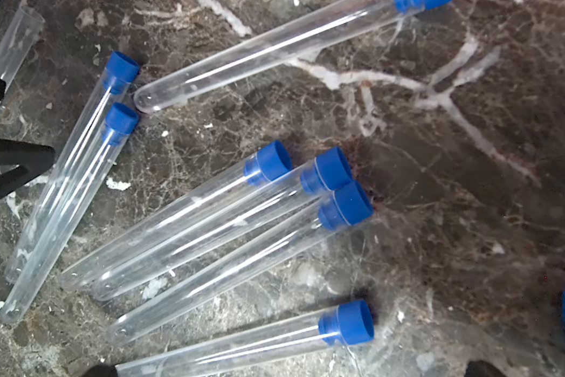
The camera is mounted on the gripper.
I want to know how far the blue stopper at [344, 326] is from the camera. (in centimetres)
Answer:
14.4 centimetres
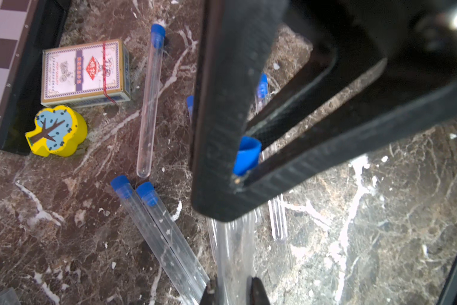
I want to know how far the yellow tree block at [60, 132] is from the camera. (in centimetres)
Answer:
20.9 centimetres
